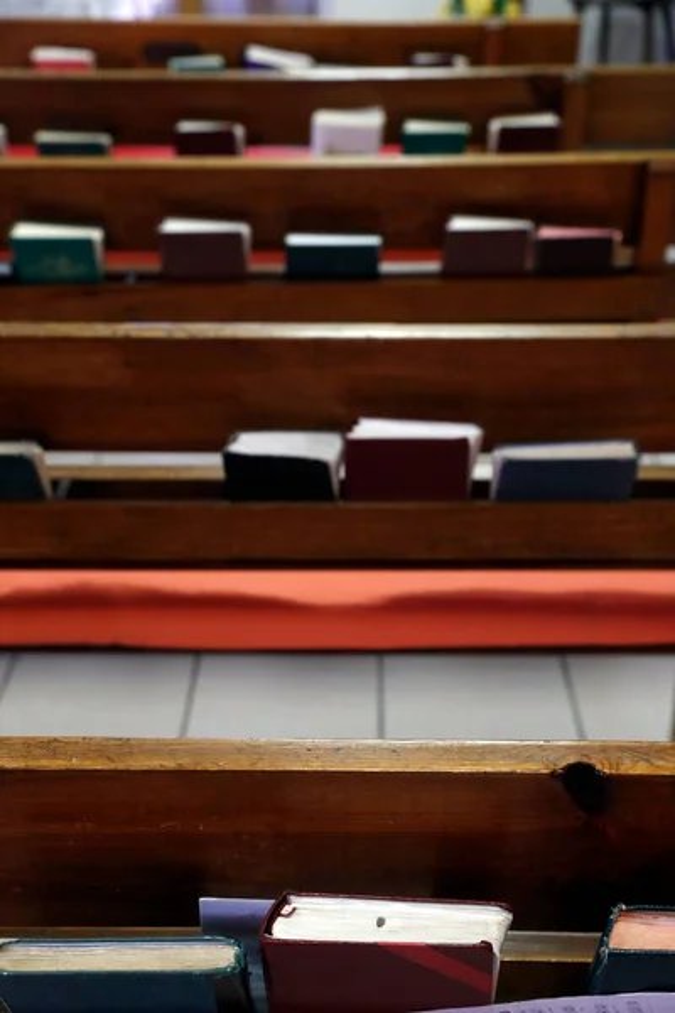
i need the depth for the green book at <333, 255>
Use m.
2.08 meters

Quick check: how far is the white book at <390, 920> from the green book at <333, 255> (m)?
1.09 meters

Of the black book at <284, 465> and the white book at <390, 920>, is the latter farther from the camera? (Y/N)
N

